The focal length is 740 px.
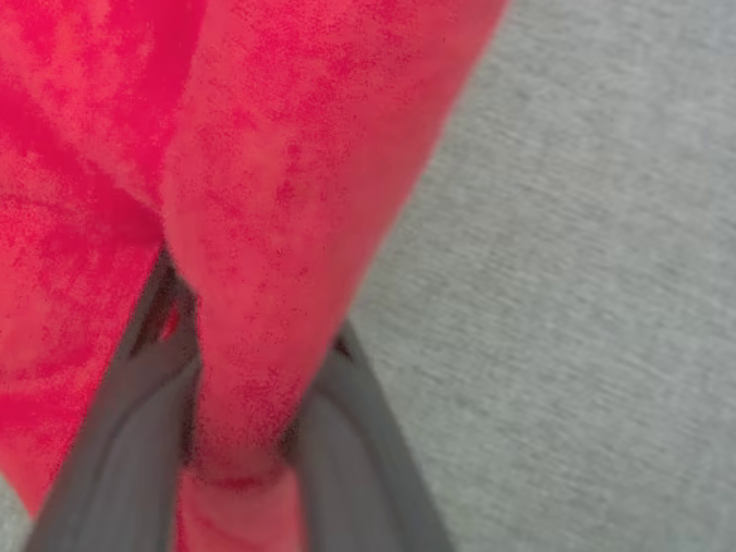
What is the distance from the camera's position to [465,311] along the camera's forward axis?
0.174 meters

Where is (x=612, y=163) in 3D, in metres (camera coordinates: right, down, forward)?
(0.056, -0.027, 0.181)

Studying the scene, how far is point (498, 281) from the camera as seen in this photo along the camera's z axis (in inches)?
6.90

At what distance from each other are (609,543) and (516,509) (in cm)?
2.2

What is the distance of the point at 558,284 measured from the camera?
17.8 cm

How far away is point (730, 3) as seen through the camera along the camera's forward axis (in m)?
0.189

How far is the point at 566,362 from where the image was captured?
0.585ft

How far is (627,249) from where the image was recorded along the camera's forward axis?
181mm

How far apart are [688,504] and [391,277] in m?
0.084

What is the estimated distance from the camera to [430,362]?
0.172 m

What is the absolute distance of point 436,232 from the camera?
0.565 ft

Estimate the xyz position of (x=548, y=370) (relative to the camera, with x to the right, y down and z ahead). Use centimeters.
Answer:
(3.9, 2.1, 17.8)

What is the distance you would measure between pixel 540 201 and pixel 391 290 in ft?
0.133

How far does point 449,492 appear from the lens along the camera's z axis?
0.570 feet

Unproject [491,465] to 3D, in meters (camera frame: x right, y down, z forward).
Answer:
(0.026, 0.042, 0.175)
